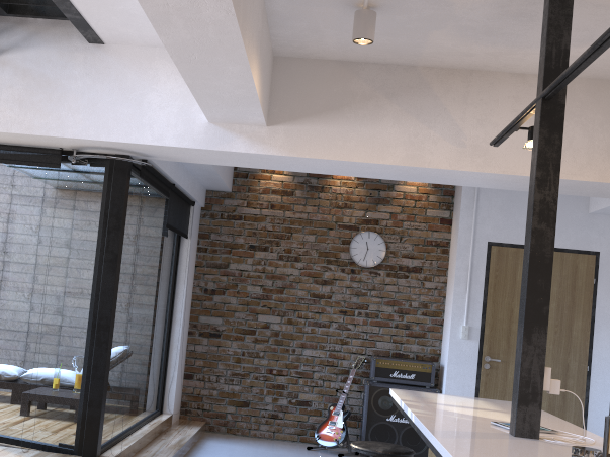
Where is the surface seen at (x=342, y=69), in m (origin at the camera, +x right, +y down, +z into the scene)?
(0.22, -0.97, 5.54)

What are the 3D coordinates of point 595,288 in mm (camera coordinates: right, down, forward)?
(2651, 555, 8518)

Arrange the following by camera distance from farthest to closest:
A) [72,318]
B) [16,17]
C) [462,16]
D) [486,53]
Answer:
1. [72,318]
2. [16,17]
3. [486,53]
4. [462,16]

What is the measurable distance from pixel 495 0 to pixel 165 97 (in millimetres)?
2149

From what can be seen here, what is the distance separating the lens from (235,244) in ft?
29.7

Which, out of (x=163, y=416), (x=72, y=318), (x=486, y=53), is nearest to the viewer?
(x=486, y=53)

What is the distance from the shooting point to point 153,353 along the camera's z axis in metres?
7.85

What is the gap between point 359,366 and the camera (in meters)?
8.81

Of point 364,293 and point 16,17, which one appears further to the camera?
point 364,293

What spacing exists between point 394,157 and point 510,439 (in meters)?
2.25

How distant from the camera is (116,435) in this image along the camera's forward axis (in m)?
6.62

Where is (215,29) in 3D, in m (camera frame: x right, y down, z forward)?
(-0.36, -0.80, 3.61)

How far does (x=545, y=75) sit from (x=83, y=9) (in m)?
2.53

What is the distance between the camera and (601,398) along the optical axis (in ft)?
27.7

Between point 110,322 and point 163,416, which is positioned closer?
point 110,322

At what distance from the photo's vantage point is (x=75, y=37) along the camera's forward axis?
5581 millimetres

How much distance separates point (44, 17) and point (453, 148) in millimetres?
2675

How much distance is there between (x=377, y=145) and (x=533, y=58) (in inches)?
39.4

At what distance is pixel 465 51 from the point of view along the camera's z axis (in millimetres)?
5157

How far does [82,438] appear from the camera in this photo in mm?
5881

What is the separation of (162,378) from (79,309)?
8.41 ft

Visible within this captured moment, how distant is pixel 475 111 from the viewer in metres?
5.50

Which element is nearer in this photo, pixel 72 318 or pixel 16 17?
pixel 16 17
